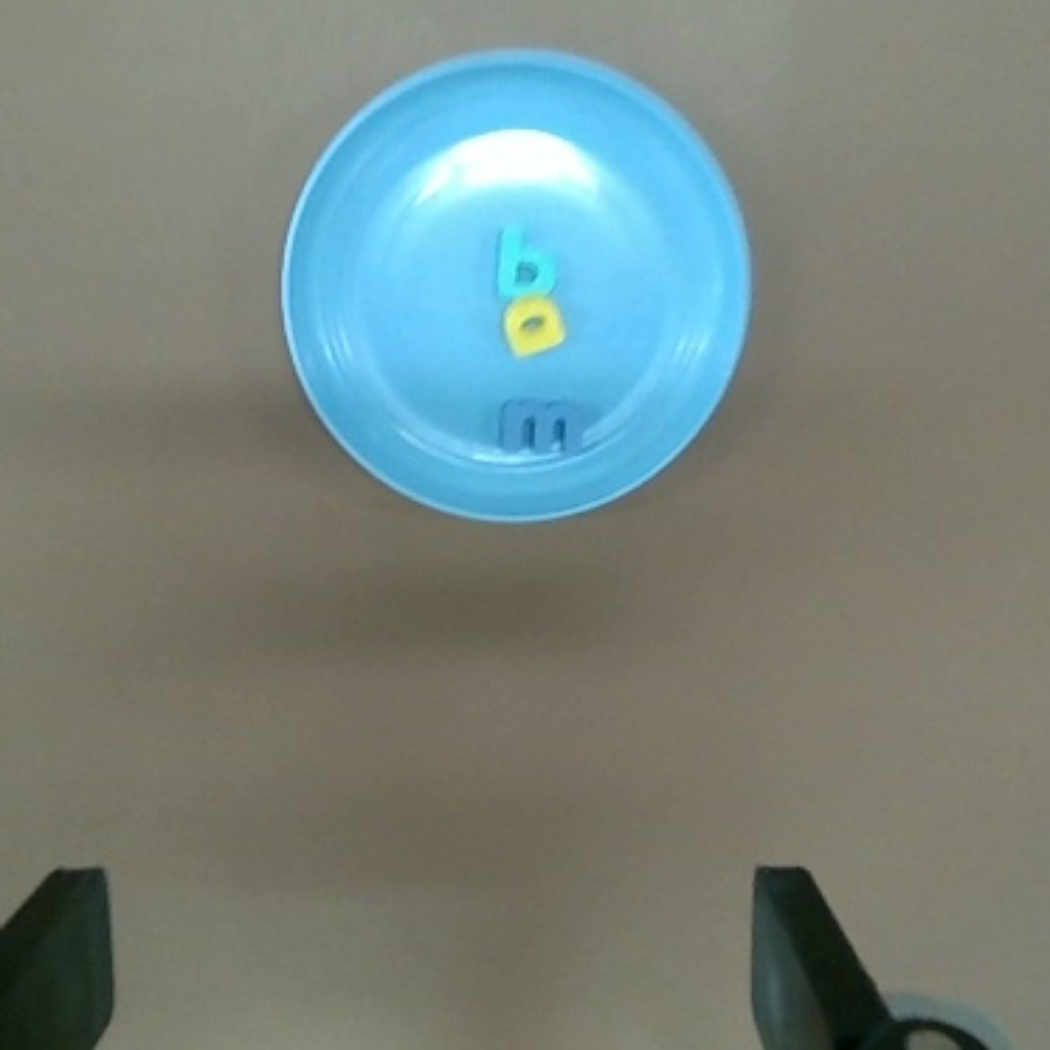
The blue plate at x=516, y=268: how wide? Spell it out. One hundred ninety-five millimetres.
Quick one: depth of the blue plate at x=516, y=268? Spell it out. Four hundred seventy-two millimetres.
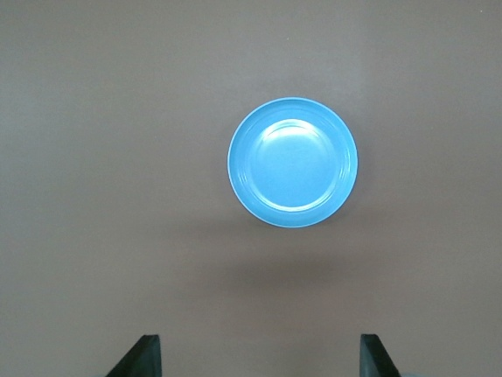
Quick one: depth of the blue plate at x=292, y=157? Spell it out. Five hundred twenty-eight millimetres.
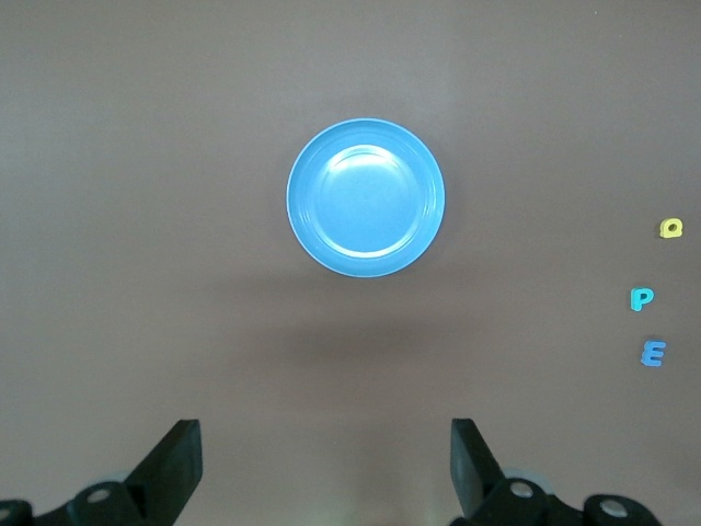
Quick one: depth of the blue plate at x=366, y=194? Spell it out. Five hundred forty-three millimetres.
